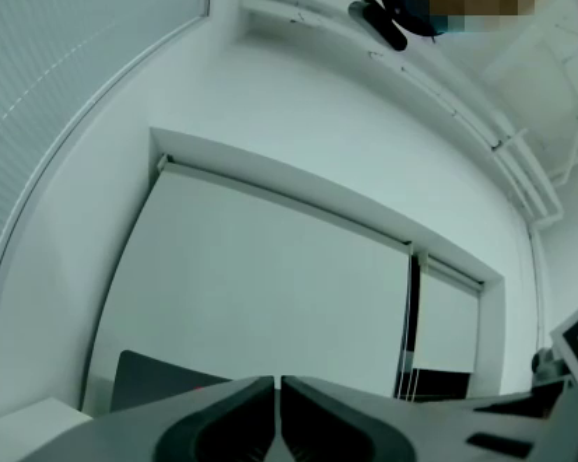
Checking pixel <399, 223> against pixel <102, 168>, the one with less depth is pixel <102, 168>.
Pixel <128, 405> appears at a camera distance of 33.0 cm.
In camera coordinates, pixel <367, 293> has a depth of 83.7 cm.
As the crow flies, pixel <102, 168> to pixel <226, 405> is 73.4 cm.
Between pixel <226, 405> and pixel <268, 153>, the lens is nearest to pixel <226, 405>.
